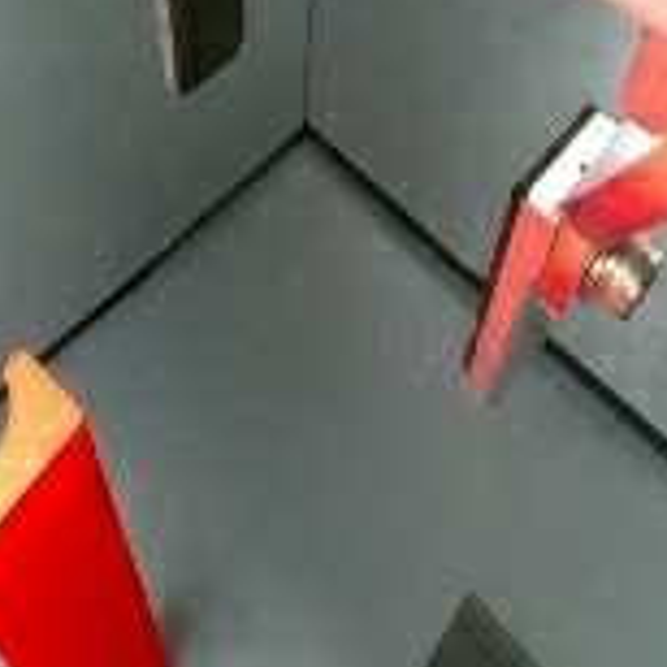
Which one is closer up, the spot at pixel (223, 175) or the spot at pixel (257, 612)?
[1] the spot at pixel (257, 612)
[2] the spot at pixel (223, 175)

1

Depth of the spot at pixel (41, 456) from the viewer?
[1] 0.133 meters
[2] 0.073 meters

1

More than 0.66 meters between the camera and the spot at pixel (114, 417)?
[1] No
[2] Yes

1

